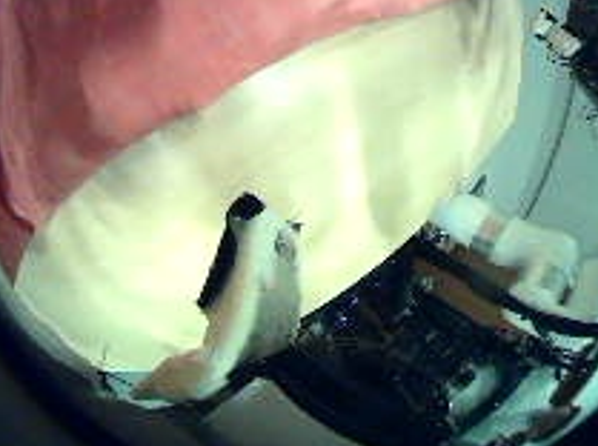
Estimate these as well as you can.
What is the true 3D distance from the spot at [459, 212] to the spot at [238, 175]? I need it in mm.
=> My estimate is 395 mm.
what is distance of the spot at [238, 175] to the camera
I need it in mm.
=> The camera is 155 mm from the spot at [238, 175].
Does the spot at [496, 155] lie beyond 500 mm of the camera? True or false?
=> True.
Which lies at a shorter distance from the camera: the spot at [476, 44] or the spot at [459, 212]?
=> The spot at [476, 44] is closer.
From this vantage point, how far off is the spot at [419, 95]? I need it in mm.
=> Estimated at 172 mm.
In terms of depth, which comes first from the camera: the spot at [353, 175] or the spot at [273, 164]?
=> Going with the spot at [273, 164].
